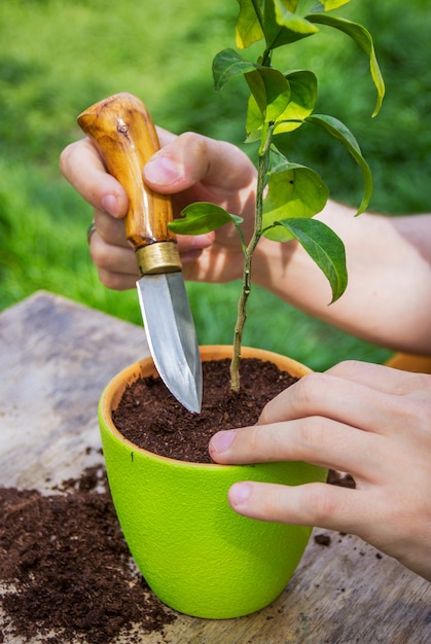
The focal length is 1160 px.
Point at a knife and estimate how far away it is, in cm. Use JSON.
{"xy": [149, 241], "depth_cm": 65.1}
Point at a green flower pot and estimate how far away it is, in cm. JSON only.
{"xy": [200, 515], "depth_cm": 60.6}
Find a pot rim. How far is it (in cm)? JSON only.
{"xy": [148, 363], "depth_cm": 69.5}
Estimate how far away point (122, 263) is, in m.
0.81
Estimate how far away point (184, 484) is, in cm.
59.9
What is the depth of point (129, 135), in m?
0.67
